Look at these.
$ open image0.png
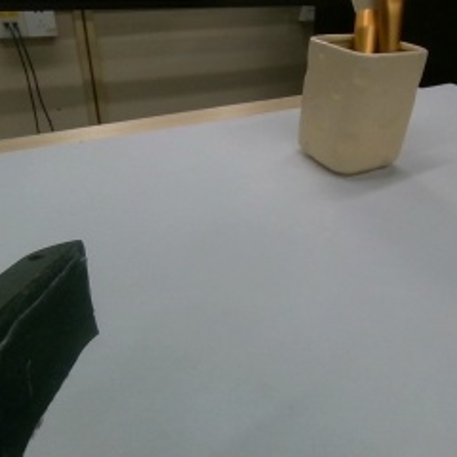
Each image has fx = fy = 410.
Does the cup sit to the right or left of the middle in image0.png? Right.
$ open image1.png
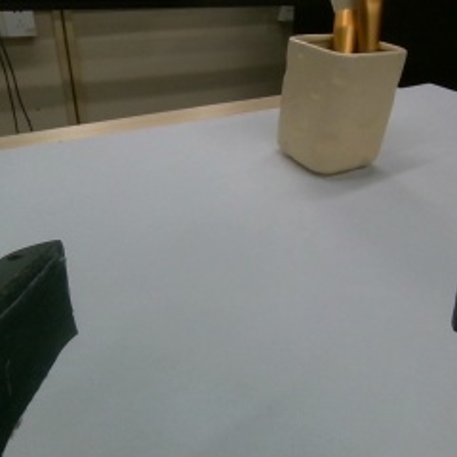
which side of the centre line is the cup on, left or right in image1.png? Right.
